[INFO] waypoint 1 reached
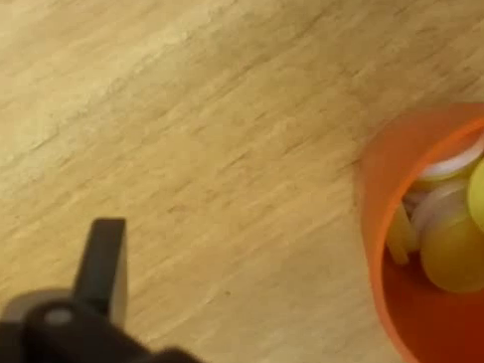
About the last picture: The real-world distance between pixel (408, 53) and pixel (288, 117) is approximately 5cm.
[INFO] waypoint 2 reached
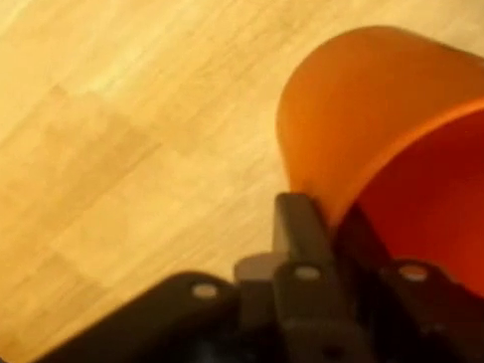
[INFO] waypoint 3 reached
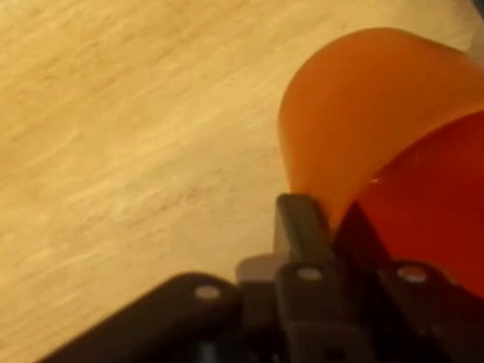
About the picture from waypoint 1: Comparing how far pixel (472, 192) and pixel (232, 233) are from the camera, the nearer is pixel (472, 192).
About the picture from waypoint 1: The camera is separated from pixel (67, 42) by 25cm.
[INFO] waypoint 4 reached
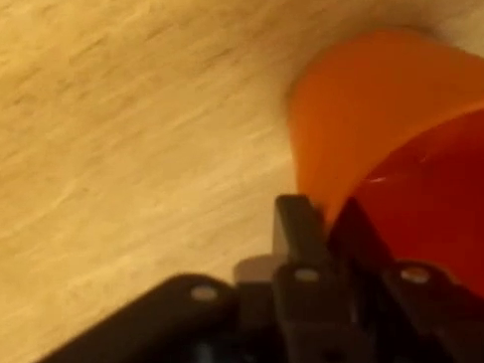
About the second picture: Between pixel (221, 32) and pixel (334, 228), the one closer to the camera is pixel (334, 228).
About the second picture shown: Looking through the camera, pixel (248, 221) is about 64cm away.
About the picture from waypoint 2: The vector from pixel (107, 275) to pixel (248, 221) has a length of 14cm.
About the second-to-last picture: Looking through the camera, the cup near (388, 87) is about 18cm away.
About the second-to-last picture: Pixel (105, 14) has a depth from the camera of 37cm.
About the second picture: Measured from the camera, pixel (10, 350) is 72cm away.
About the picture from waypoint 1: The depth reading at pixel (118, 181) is 26cm.
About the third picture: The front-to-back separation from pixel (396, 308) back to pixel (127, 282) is 31cm.
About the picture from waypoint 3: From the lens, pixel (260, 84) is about 40cm away.
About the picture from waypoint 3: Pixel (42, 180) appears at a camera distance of 40cm.
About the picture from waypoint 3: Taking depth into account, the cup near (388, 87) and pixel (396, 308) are 7cm apart.
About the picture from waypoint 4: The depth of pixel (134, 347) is 11cm.
